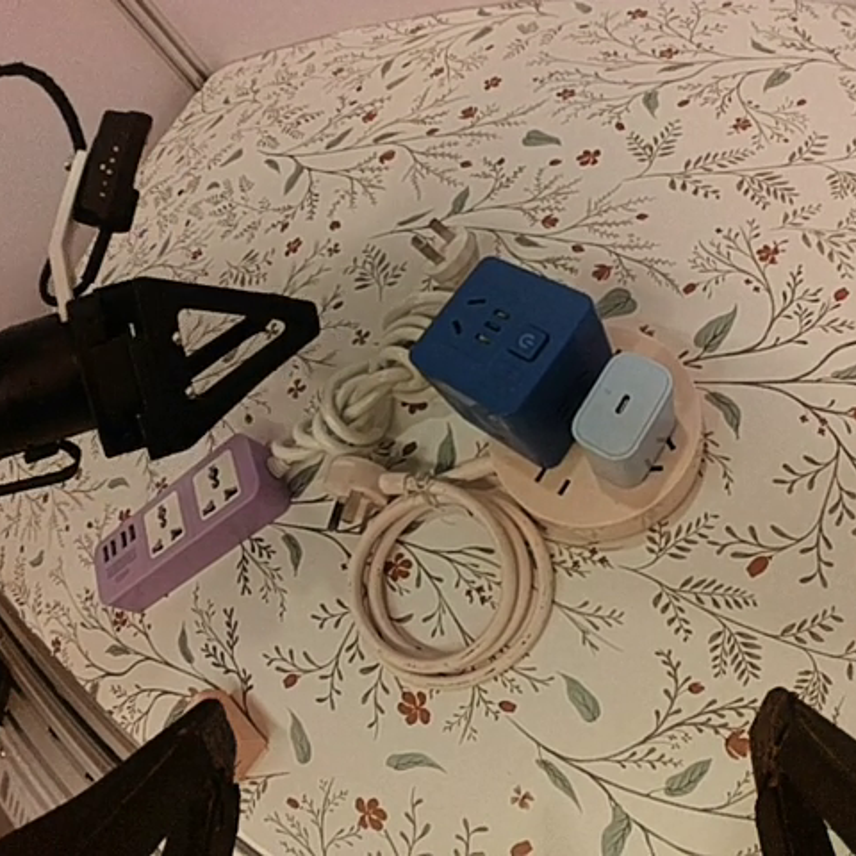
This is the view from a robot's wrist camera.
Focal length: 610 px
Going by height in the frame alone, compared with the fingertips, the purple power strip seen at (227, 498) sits higher.
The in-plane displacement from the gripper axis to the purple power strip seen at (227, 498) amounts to 15.0 centimeters left and 9.1 centimeters down.
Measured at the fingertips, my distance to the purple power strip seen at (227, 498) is 28.3 centimeters.
